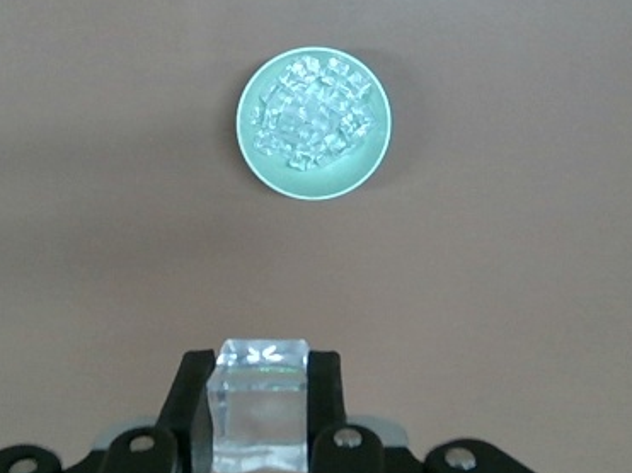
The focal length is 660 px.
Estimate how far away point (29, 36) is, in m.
0.612
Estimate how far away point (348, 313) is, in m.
0.662
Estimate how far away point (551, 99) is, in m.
0.624
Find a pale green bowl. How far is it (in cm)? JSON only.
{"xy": [321, 182], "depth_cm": 60.3}
